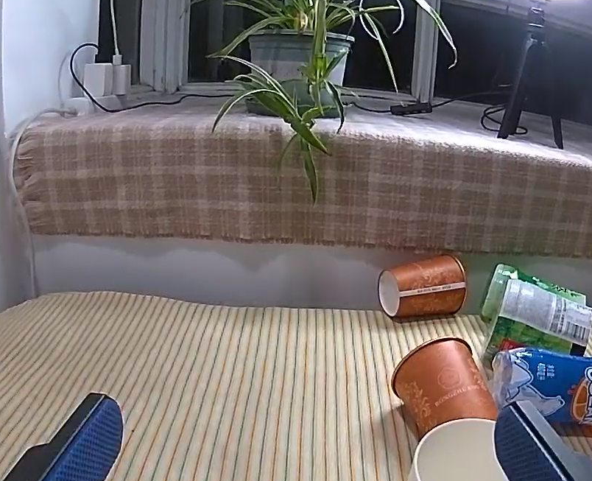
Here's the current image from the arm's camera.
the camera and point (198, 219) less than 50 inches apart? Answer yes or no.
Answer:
Yes.
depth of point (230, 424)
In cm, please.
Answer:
32.8 centimetres.
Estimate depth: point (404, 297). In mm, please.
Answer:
462 millimetres.
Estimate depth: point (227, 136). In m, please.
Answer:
0.479 metres.
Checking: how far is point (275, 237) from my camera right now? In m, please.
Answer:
0.519 metres.
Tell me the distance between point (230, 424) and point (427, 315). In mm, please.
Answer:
263 millimetres.
